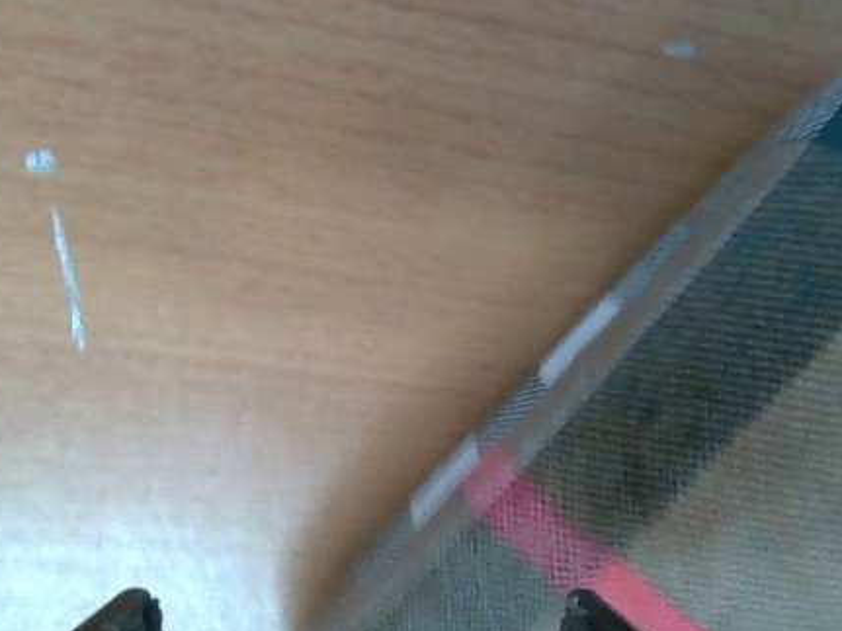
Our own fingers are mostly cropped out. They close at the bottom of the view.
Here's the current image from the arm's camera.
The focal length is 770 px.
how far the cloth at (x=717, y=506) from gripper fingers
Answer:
The cloth at (x=717, y=506) lies roughly 2.8 inches from the fingertips.
